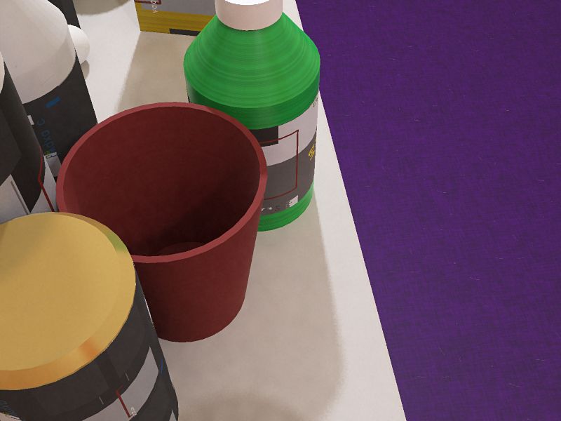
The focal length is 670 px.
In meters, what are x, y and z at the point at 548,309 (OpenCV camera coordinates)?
(0.490, 0.182, 1.227)

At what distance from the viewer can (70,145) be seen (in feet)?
1.121

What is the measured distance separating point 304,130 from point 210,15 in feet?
0.581

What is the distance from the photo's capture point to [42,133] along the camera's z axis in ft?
1.066

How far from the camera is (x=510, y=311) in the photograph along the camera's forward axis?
4.020 feet

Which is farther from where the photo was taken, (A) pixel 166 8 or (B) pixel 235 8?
(A) pixel 166 8

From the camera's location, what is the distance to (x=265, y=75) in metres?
0.299

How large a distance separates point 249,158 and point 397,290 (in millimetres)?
998

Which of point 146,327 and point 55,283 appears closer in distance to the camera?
point 55,283

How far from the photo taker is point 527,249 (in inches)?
51.49

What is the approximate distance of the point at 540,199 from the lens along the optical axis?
138.3 cm

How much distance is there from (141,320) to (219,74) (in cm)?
12.4

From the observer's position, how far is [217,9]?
292 millimetres

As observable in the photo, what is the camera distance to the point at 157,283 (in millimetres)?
271

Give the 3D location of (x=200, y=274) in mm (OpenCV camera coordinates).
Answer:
(-32, 26, 273)

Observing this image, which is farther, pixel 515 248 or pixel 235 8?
pixel 515 248

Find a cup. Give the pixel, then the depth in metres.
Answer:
(174, 207), 0.350 metres

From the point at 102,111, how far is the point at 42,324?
254mm
